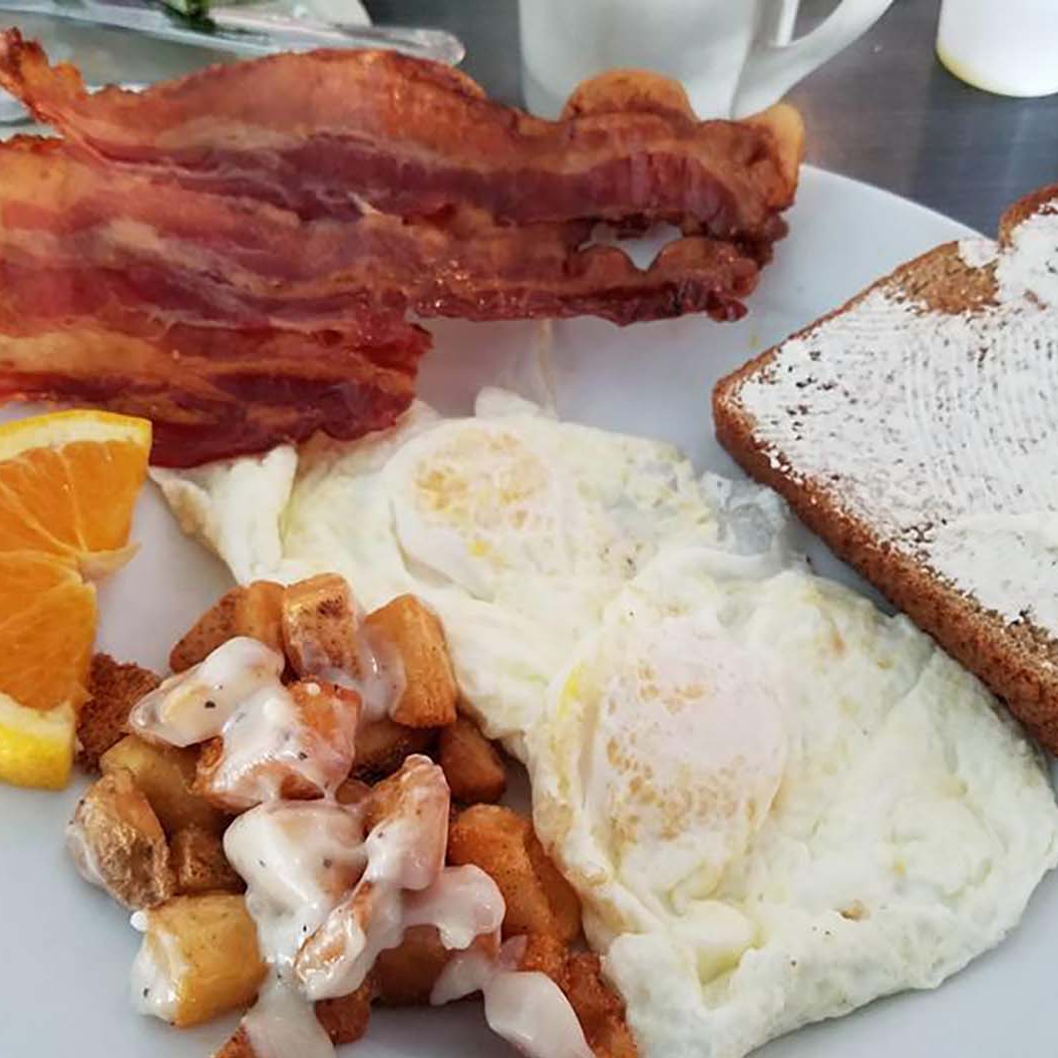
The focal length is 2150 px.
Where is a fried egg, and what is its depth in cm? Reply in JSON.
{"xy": [679, 711], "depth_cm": 37.2}
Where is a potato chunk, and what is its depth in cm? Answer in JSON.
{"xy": [281, 746], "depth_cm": 34.6}
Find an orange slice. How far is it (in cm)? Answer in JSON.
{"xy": [2, 588], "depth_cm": 36.0}
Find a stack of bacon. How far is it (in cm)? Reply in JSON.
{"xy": [310, 237], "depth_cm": 41.2}
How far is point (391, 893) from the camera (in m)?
0.336
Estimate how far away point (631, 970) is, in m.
0.347
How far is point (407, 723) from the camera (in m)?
0.365
